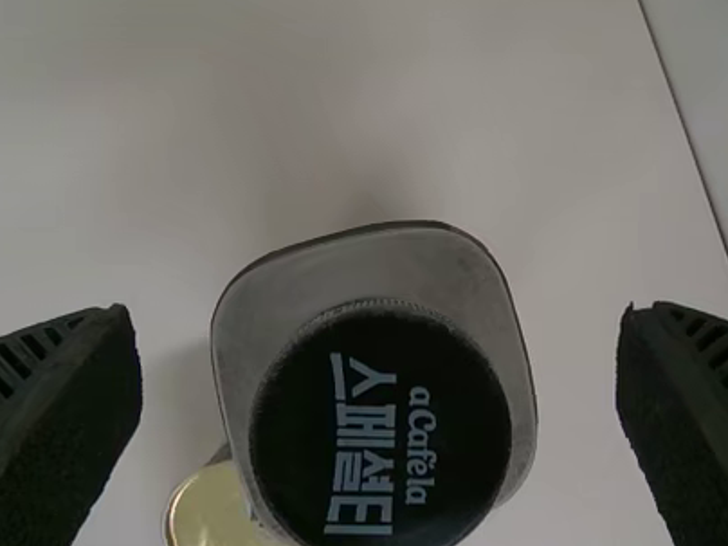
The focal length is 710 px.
viewer distance to the black cap seen at (379, 433): 103 millimeters.
Distance (the spot at pixel (622, 58), the black cap seen at (379, 433)): 218 millimeters.
depth of the spot at pixel (96, 152): 267 millimeters.
range to the spot at pixel (537, 352): 267 millimeters.
sensor-to-spot at pixel (245, 132) distance: 267 millimeters.
far object the spot at pixel (622, 58) vs the spot at pixel (101, 346): The spot at pixel (622, 58).
the spot at pixel (604, 168)–the spot at pixel (96, 152) distance: 190 millimeters.
